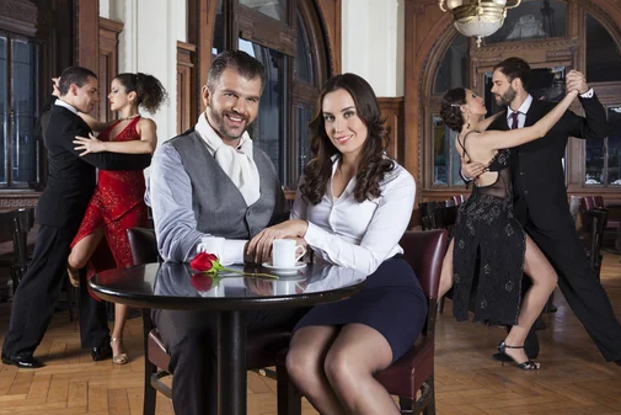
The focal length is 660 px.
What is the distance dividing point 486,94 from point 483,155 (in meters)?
7.27

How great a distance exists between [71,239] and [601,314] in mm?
2751

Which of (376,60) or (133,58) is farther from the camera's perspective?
(376,60)

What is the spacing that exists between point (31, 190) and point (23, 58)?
3.58 ft

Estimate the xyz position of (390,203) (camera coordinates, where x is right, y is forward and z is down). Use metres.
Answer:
(0.26, 2.12, -0.01)

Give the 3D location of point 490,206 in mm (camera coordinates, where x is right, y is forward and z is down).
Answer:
(953, 3510, -7)

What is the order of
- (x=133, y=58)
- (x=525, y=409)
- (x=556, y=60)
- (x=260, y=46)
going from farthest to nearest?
(x=556, y=60) > (x=260, y=46) > (x=133, y=58) > (x=525, y=409)

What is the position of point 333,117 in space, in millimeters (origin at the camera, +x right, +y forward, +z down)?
(81, 2286, -313)

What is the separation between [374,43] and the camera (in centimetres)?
1070

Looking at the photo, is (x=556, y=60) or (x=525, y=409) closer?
(x=525, y=409)

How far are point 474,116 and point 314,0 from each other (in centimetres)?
607

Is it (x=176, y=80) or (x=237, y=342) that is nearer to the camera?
(x=237, y=342)

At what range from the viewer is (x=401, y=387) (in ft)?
5.96

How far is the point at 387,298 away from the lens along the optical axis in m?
1.99

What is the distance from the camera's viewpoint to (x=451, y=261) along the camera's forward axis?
3.65 meters

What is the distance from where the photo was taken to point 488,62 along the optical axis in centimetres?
1014

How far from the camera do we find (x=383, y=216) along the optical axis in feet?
6.88

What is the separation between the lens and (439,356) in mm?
3742

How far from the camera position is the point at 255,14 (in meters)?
7.94

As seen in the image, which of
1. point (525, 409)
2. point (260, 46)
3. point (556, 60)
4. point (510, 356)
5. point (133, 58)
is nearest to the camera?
point (525, 409)

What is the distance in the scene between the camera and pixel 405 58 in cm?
1053

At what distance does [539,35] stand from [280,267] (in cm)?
923

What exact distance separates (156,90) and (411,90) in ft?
24.2
